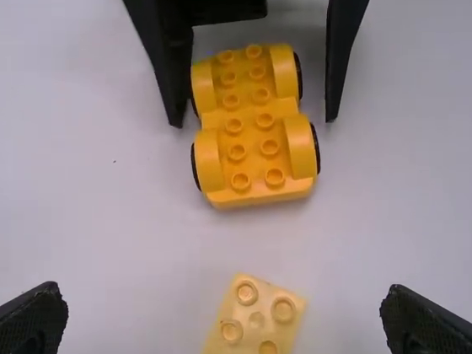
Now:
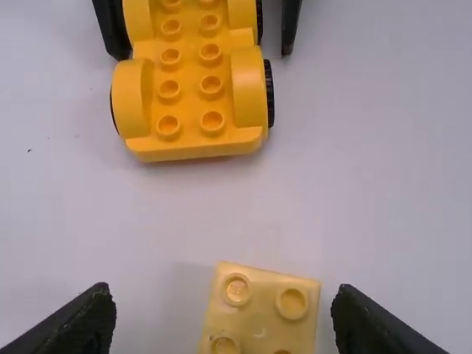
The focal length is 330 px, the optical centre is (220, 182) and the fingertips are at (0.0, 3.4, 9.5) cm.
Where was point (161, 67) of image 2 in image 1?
[227, 134]
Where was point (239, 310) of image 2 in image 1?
[244, 307]
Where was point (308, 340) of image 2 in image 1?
[290, 337]
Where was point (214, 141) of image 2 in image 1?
[276, 191]
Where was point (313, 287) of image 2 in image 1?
[302, 300]
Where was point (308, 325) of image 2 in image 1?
[293, 327]
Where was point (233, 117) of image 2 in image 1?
[290, 172]
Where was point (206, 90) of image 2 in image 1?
[266, 151]
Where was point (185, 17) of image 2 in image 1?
[240, 91]
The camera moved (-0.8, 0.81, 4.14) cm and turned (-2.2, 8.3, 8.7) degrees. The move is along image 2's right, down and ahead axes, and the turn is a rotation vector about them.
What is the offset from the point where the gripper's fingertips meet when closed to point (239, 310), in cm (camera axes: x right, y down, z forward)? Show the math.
Same point in image 1: (244, 307)
Lens distortion: small
Corrected for the turn = (244, 307) rotated by (2.2, -8.3, -8.7) degrees = (214, 291)
Parallax in x = 214 - 239 = -25 px
Pixels from centre = 214 - 220 = -6 px
Depth = (focal length * move right - pixels from centre * move ahead) / parallax = (330 * (-0.8) - (-6) * 4.14) / (-25) = (-264 - (-24.84)) / (-25) = -239.16 / (-25) = 9.6 cm
Right of the camera = (x - centre x) * depth / focal length = (239 - 220) * 9.6 / 330 = 0.6 cm
Down from the camera = (y - centre y) * depth / focal length = (310 - 182) * 9.6 / 330 = 3.7 cm
From the fingertips = (right, down, depth) - fingertips = (0.6, 3.7, 9.6) - (0.0, 3.4, 9.5) = (0.6, 0.3, 0.1) cm
Between the fingers? yes
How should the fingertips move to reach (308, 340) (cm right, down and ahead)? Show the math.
Same point in image 1: (290, 337)
Lens distortion: small
Corrected for the turn = (290, 337) rotated by (2.2, -8.3, -8.7) degrees = (261, 310)
Parallax in x = 261 - 308 = -47 px
Pixels from centre = 261 - 220 = 41 px
Depth = (focal length * move right - pixels from centre * move ahead) / parallax = (330 * (-0.8) - 41 * 4.14) / (-47) = (-264 - 169.74) / (-47) = -433.74 / (-47) = 9.2 cm
Right of the camera = (x - centre x) * depth / focal length = (308 - 220) * 9.2 / 330 = 2.5 cm
Down from the camera = (y - centre y) * depth / focal length = (340 - 182) * 9.2 / 330 = 4.4 cm
From the fingertips = (right, down, depth) - fingertips = (2.5, 4.4, 9.2) - (0.0, 3.4, 9.5) = (2.5, 1.0, -0.3) cm
Between the fingers? maybe
